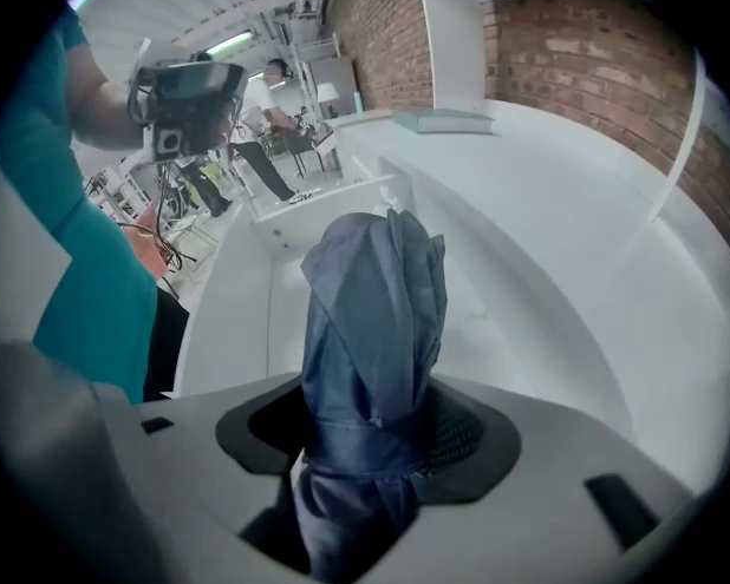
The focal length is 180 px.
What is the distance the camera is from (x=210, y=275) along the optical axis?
0.155m

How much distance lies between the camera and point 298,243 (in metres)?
0.315

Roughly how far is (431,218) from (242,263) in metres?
0.287

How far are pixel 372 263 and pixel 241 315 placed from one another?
0.186 m

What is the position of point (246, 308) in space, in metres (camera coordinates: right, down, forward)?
(-0.152, 0.022, 0.204)

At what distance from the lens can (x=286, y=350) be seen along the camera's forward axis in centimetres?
22.0

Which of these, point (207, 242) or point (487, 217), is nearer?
point (487, 217)

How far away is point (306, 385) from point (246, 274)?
20.1 centimetres

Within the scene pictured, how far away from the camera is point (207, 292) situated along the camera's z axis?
14.5cm

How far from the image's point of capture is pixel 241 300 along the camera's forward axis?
19.8 cm

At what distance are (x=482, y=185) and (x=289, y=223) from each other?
0.284 meters

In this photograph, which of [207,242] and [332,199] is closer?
[332,199]

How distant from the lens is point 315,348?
0.092 m

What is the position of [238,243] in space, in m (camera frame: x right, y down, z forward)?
(-0.179, -0.068, 0.216)

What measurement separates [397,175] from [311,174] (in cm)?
284.6

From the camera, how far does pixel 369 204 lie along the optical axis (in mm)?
290

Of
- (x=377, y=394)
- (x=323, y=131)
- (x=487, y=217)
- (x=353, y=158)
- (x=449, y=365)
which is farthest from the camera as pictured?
(x=323, y=131)

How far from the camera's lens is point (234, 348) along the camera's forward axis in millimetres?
162

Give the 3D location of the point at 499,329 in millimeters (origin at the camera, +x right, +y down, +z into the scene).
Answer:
(161, 46, 183)

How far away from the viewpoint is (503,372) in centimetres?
15.9

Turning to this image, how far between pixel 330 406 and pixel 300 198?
209.7 centimetres

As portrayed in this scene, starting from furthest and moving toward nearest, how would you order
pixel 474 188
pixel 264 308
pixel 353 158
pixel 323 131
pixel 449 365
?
pixel 323 131 > pixel 353 158 > pixel 264 308 > pixel 449 365 > pixel 474 188
